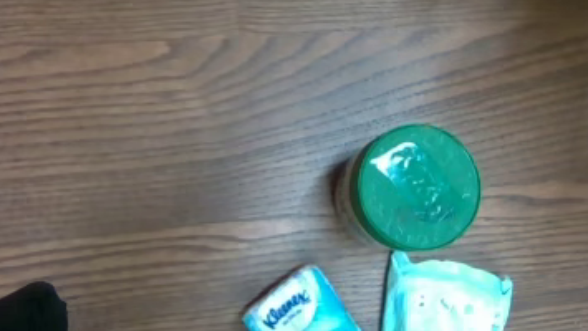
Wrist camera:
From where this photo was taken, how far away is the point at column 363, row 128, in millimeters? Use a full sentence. The point at column 363, row 128 lies at roughly 359 millimetres from the camera.
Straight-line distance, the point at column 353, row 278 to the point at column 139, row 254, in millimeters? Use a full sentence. The straight-line distance between the point at column 353, row 278 and the point at column 139, row 254 is 133 millimetres.
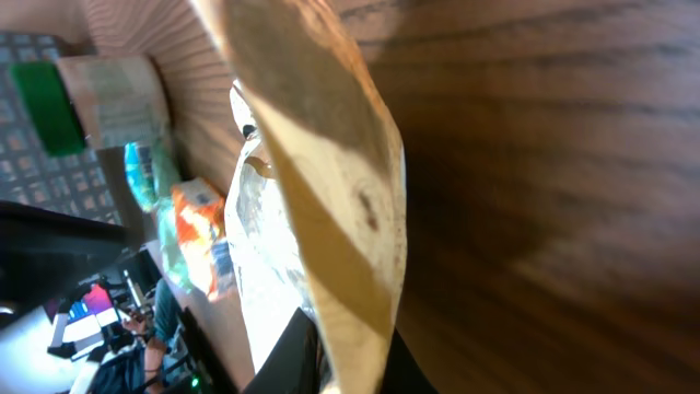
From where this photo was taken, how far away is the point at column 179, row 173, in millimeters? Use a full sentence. The point at column 179, row 173 lies at roughly 312 millimetres from the camera.
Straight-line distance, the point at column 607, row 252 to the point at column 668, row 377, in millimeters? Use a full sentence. The straight-line distance between the point at column 607, row 252 and the point at column 668, row 377 is 24 millimetres.
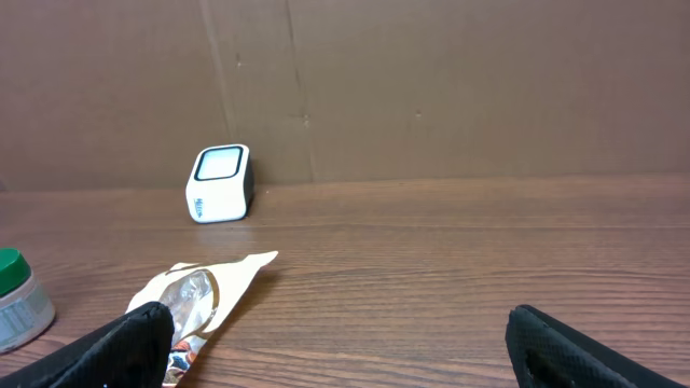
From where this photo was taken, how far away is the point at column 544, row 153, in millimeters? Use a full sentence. The point at column 544, row 153 lies at roughly 559 millimetres from the camera.
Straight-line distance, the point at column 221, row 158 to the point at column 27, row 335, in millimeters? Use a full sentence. The straight-line distance between the point at column 221, row 158 and the point at column 27, row 335 is 322 millimetres.
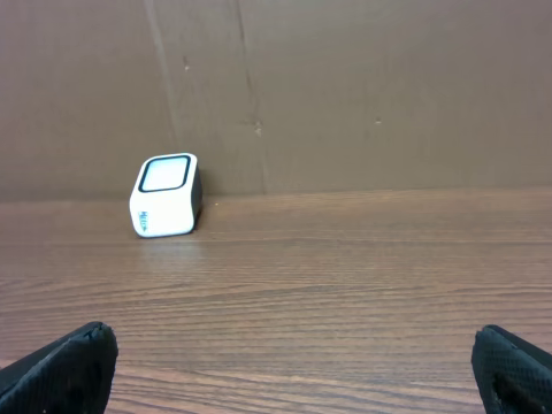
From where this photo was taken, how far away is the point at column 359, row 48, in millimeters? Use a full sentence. The point at column 359, row 48 lies at roughly 522 millimetres from the camera.
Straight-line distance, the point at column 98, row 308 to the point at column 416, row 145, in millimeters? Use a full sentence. The straight-line distance between the point at column 98, row 308 and the point at column 416, row 145 is 481 millimetres.
